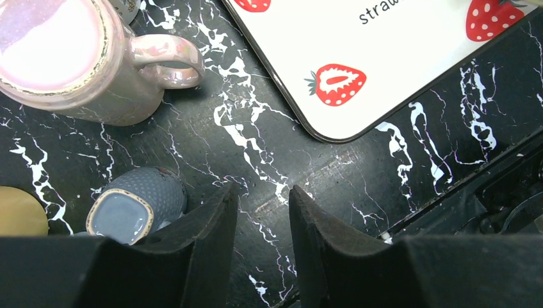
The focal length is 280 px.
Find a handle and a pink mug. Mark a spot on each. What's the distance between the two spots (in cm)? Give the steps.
Handle: at (157, 48), depth ≈ 18.7 cm
Pink mug: at (84, 72), depth ≈ 16.4 cm
Difference in the image plane ≈ 4.2 cm
Depth difference = 18.7 - 16.4 = 2.3 cm
Total distance = √(difference in the image plane² + depth difference²) = √(4.2² + 2.3²) = 4.8 cm
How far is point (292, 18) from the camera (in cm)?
29.4
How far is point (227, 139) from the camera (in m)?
0.291
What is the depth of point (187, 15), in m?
0.283
